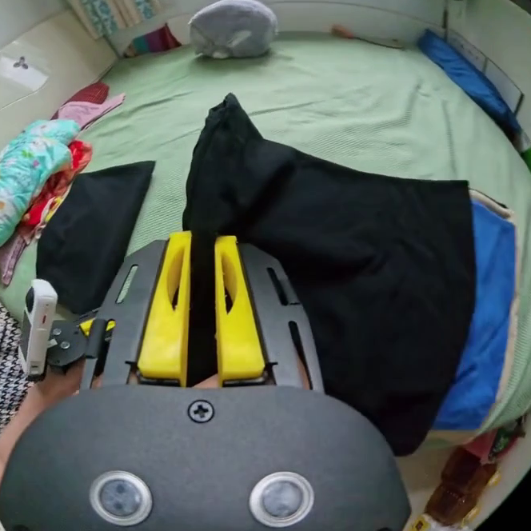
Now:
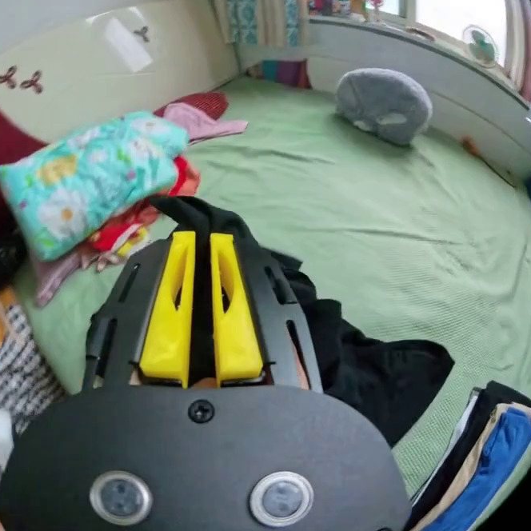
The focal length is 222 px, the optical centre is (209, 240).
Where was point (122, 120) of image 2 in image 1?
[24, 132]
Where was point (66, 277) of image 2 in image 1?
[19, 257]
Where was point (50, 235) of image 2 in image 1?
out of view
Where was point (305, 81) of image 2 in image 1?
[173, 41]
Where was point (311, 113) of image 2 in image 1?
[178, 65]
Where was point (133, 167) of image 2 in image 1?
[35, 158]
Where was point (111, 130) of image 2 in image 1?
[17, 142]
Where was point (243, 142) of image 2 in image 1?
[121, 109]
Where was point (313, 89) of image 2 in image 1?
[182, 45]
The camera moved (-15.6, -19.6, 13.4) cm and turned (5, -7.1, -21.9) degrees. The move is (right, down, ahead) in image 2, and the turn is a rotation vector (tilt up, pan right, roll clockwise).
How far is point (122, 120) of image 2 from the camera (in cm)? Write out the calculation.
Match in image 1: (24, 132)
Lens distortion: too large to triangulate
Depth by eye ≈ 55.6 cm
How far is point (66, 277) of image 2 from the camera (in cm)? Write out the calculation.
Match in image 1: (19, 257)
Lens distortion: too large to triangulate
Depth by eye ≈ 47.1 cm
